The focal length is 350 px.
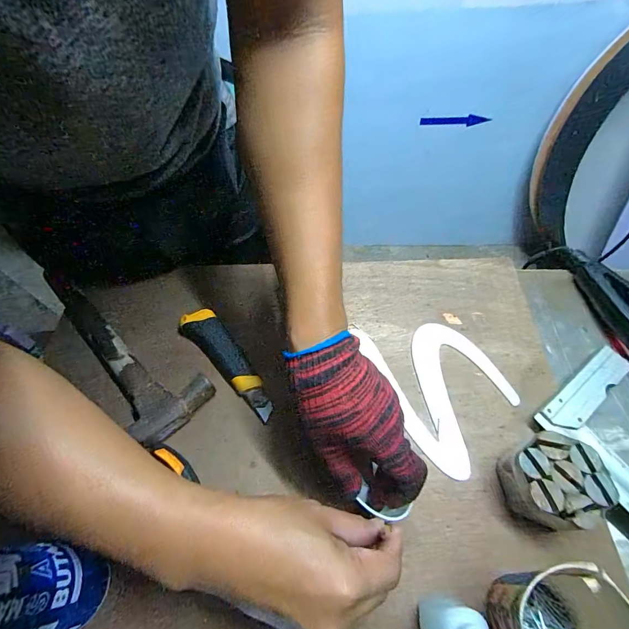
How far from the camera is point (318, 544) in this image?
21.7 centimetres

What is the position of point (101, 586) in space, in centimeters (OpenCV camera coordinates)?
(-18.5, 23.6, 29.7)

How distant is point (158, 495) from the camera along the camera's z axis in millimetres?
217

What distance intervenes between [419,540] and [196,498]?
0.689 feet

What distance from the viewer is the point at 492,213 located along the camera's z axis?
1266 millimetres

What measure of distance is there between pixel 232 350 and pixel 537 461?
318 millimetres

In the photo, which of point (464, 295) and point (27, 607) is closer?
point (27, 607)

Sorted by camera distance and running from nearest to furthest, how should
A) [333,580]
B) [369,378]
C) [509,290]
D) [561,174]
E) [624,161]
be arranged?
[333,580] → [369,378] → [509,290] → [624,161] → [561,174]

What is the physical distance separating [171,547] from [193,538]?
1.4 centimetres

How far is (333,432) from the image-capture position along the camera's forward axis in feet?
0.856

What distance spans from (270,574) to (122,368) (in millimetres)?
277

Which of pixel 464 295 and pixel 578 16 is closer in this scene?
pixel 464 295

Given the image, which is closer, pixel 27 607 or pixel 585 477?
pixel 27 607

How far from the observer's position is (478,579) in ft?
0.960

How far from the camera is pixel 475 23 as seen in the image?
3.936 feet

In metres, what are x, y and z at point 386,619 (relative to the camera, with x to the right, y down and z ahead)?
(0.060, 0.253, 0.286)

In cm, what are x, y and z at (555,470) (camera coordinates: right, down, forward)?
(20.3, 13.1, 29.3)

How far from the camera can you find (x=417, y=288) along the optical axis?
17.91 inches

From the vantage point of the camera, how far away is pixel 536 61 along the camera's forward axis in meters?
1.081

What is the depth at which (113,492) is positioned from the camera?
0.209 meters

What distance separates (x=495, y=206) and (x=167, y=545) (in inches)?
53.71

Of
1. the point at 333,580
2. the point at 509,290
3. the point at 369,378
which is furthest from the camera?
the point at 509,290

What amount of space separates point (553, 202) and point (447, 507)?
3.715 feet
